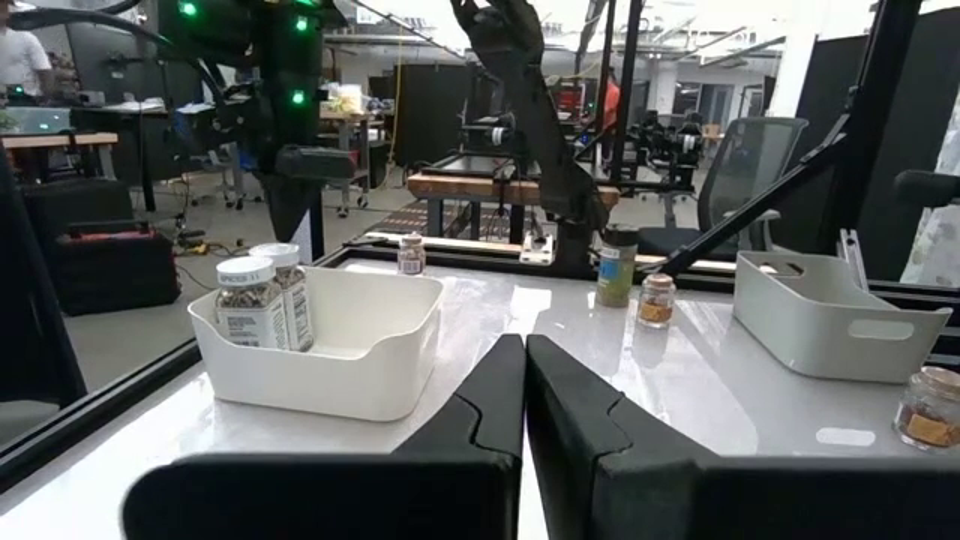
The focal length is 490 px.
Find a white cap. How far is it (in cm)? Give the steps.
Location: (245, 270)
Opposite edges: (218, 271), (273, 271)
Size in the image = 273 - 218 = 55 px
Physical size ≈ 4.4 cm
Depth = focal length · physical size / size in the image = 490 · 4.4 / 55 = 39.2 cm
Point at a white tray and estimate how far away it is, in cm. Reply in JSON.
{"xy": [357, 375], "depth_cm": 36.7}
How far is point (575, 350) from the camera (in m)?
0.520
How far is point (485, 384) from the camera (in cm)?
7.8
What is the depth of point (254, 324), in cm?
37.9
